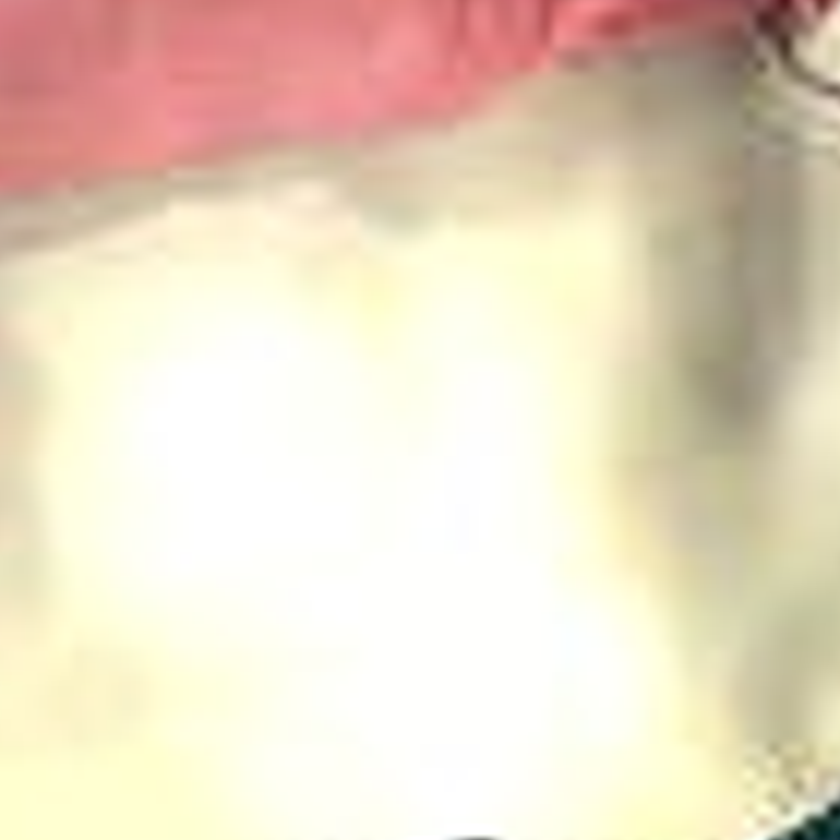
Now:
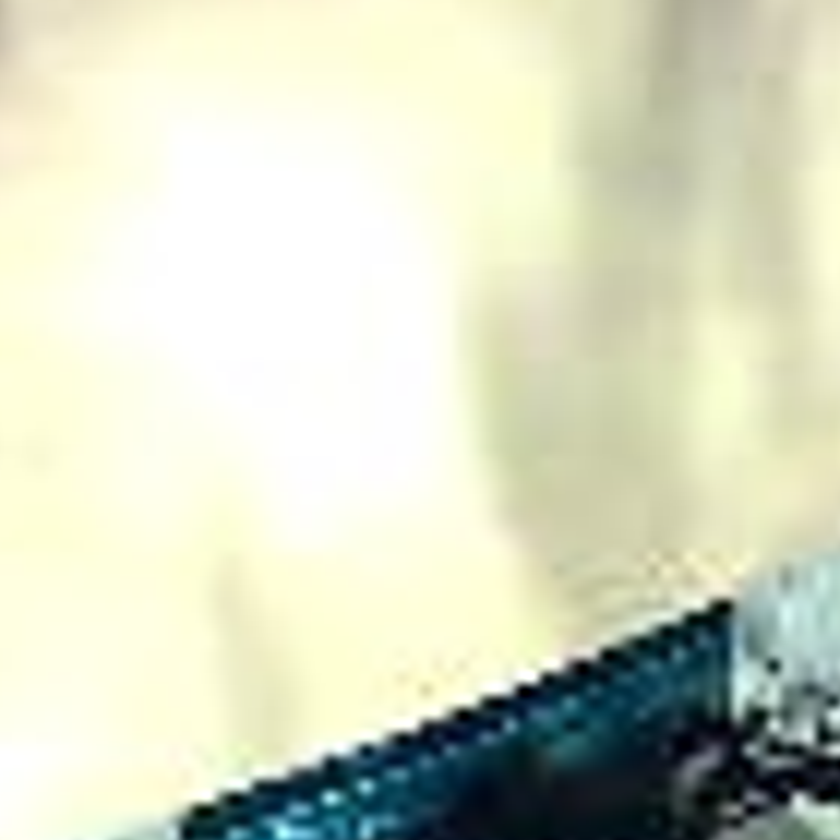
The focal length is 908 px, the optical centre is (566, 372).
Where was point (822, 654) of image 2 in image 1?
out of view
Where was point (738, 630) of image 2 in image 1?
out of view
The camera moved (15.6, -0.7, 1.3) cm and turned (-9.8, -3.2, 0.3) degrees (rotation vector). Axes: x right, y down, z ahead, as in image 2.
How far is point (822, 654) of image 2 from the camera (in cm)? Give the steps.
Same point in image 1: out of view, so can't triangulate
Depth by eye ≈ 49.0 cm
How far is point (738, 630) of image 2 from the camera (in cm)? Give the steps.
Same point in image 1: out of view, so can't triangulate
Depth by eye ≈ 52.1 cm
